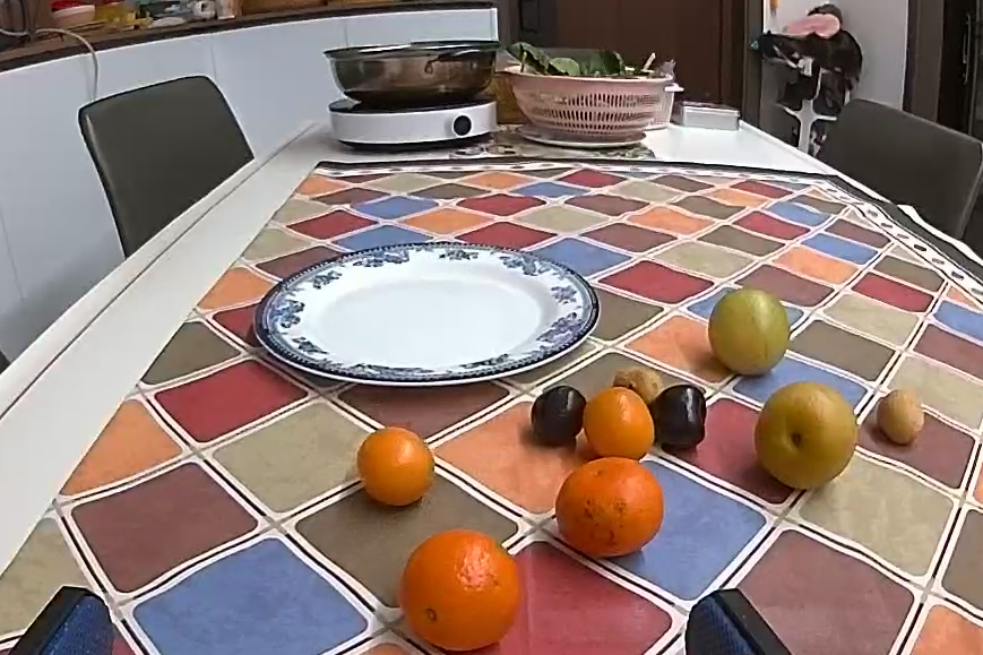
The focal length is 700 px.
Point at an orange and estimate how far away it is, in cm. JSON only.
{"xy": [460, 585], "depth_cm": 21.0}
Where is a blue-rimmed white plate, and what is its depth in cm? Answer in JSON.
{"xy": [436, 309], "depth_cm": 45.7}
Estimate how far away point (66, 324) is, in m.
0.494
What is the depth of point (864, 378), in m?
0.354
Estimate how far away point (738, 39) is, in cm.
209.6
